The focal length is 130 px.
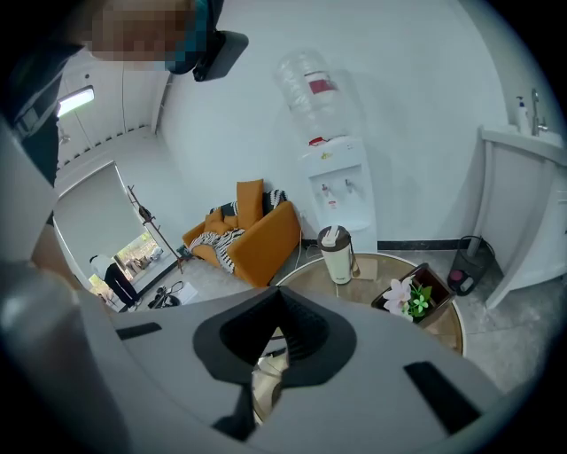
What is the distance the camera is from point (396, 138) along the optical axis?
519 millimetres

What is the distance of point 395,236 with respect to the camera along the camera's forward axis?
2.597 feet

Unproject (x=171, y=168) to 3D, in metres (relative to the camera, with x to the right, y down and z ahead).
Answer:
(-2.232, -1.097, 2.120)

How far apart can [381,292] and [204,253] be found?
157.0 cm

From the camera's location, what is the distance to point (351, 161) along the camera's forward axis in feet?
1.573

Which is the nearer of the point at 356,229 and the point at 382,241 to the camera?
the point at 356,229

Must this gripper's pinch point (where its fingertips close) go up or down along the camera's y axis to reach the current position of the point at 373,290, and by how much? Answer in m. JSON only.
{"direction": "down", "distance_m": 0.152}

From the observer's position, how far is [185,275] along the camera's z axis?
1763 mm

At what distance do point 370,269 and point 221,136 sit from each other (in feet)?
5.158

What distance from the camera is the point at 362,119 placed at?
1.841ft

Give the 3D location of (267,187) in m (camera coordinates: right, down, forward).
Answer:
(-0.144, -0.323, 1.203)

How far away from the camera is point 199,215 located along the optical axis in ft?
8.132

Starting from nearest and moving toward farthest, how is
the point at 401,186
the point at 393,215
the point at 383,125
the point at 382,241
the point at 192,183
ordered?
the point at 383,125
the point at 401,186
the point at 393,215
the point at 382,241
the point at 192,183

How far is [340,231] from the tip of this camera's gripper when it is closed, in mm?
283

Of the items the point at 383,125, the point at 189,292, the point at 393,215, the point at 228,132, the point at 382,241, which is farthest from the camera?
the point at 189,292

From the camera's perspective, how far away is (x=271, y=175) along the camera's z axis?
110.4 cm

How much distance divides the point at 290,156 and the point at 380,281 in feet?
3.028

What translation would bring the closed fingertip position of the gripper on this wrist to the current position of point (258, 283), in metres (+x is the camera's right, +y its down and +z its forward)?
(-0.164, 0.371, 0.774)

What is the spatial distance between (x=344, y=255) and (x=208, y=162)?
1.791m

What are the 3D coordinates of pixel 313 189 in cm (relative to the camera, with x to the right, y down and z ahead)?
(15.0, -16.5, 64.1)

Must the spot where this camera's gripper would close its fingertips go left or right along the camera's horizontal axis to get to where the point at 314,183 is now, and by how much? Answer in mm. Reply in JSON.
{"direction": "right", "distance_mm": 161}

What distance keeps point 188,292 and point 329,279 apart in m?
1.797

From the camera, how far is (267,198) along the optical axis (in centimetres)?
119.2

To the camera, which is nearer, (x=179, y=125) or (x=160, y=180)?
(x=179, y=125)

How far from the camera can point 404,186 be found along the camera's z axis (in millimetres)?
619

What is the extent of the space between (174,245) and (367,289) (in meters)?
2.994

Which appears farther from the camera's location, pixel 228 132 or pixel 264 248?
pixel 228 132
